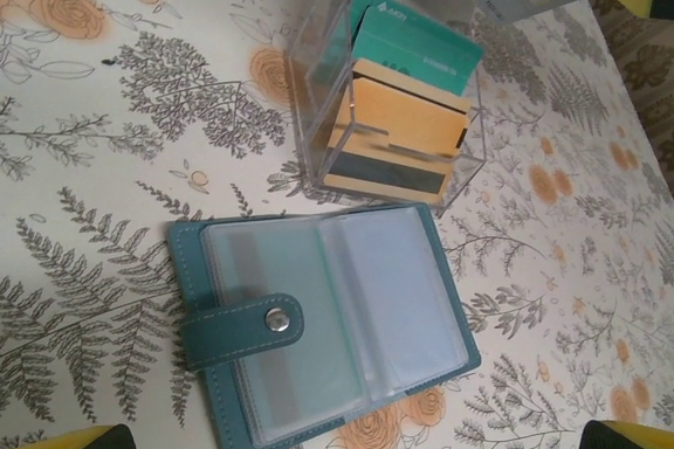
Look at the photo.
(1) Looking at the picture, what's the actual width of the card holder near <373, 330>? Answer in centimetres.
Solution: 9.9 centimetres
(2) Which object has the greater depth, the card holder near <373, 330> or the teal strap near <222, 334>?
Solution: the card holder
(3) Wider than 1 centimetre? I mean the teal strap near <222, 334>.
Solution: yes
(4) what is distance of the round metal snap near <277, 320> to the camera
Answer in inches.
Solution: 7.1 inches
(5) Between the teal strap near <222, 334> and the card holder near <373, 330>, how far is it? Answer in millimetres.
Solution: 81 millimetres
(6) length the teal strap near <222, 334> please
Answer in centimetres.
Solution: 4.7 centimetres
